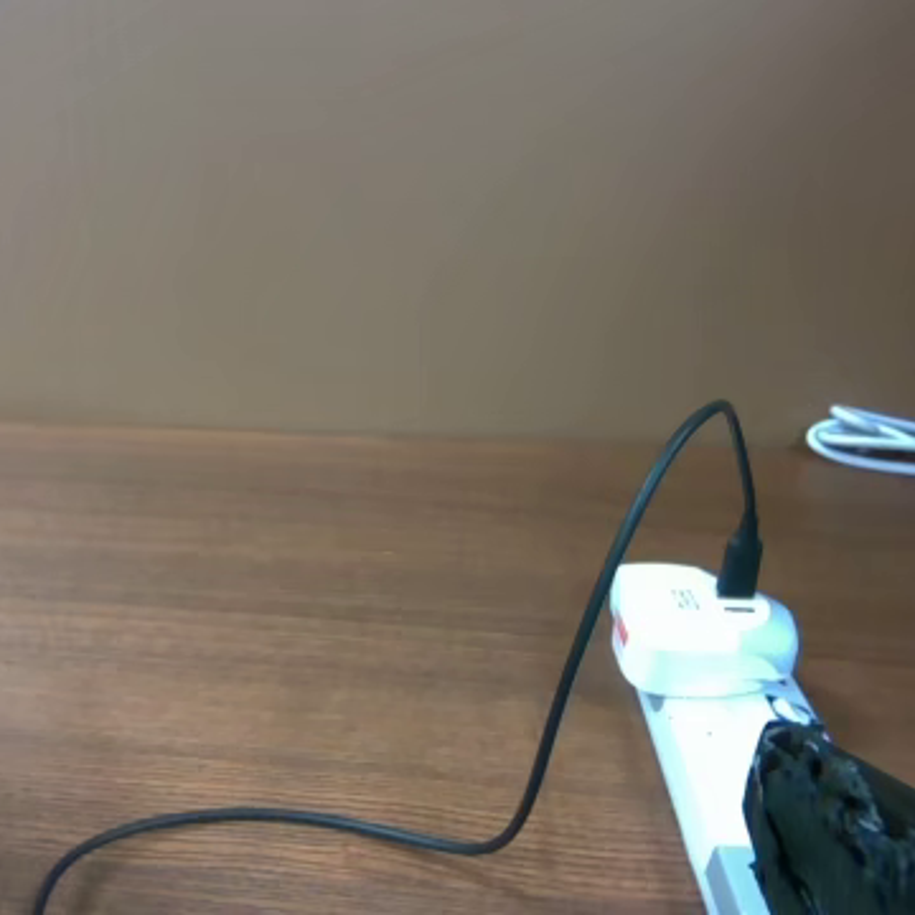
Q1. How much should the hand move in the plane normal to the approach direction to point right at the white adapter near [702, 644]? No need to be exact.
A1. 0.14 metres to the right; 0.13 metres down

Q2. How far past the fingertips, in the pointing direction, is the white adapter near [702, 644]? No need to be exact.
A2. 0.20 metres

